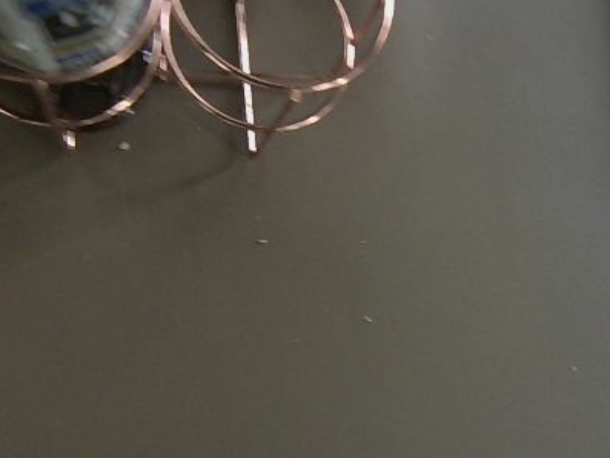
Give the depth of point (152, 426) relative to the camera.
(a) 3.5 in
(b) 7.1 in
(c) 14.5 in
c
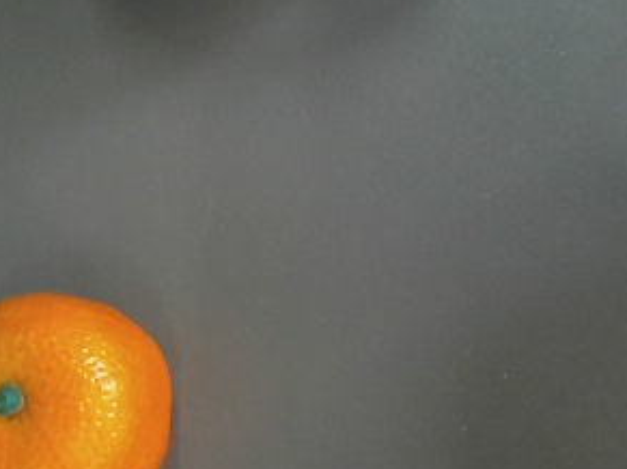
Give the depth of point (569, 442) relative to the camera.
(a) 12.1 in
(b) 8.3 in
a
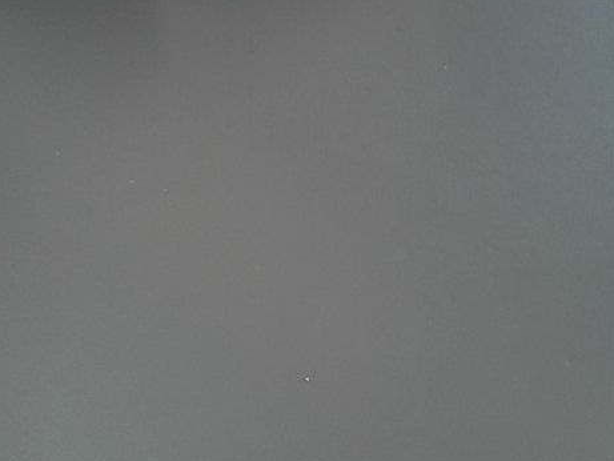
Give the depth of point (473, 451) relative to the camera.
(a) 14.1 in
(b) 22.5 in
a
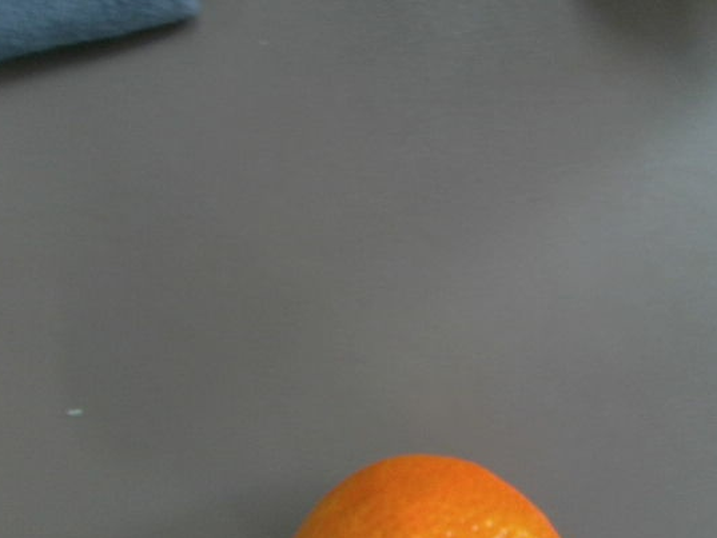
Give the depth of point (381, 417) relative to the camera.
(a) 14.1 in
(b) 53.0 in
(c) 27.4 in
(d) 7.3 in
d
